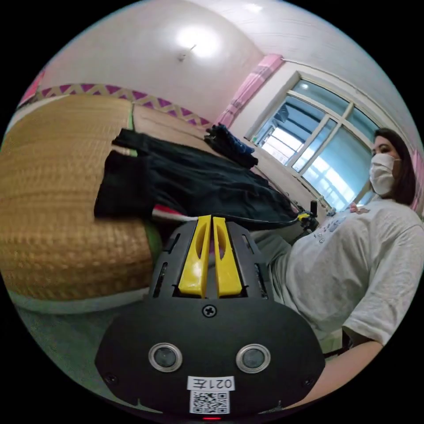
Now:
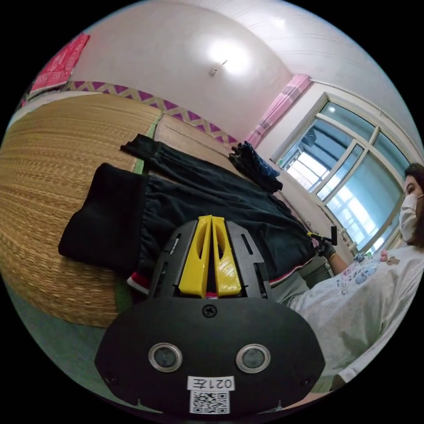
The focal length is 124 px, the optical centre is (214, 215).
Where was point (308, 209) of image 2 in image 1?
[285, 181]
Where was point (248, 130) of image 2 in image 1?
[220, 110]
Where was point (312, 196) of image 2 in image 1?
[287, 168]
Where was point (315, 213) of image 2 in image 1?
[292, 184]
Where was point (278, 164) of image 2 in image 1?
[252, 141]
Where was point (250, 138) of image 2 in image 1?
[223, 118]
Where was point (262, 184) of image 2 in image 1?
[238, 160]
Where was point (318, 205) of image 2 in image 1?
[294, 176]
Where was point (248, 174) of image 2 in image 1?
[226, 155]
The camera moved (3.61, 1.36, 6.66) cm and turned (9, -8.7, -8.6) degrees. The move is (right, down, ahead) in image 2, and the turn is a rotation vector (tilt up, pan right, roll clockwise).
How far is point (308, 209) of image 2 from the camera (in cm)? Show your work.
Same point in image 1: (285, 181)
Lens distortion: too large to triangulate
Depth ~ 135.2 cm
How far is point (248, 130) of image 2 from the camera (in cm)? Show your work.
Same point in image 1: (220, 110)
Lens distortion: too large to triangulate
Depth ~ 212.7 cm
